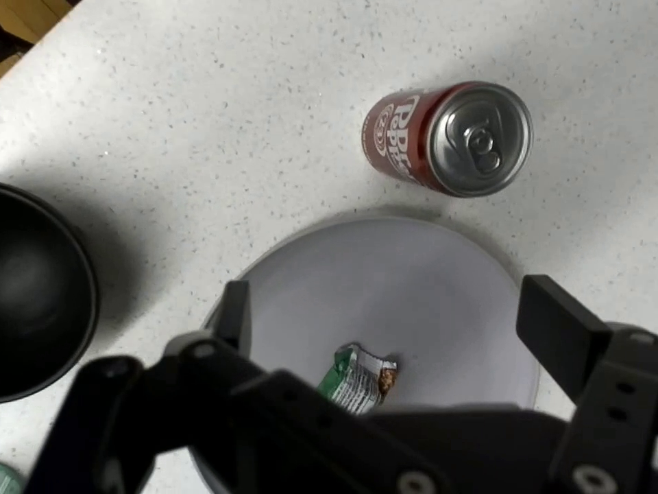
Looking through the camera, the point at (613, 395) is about 91 millimetres away.
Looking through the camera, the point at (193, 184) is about 317 millimetres away.
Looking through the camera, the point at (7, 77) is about 277 millimetres away.
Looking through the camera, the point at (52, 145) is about 292 millimetres away.
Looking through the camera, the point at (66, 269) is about 299 millimetres away.
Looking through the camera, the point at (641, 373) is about 100 millimetres away.
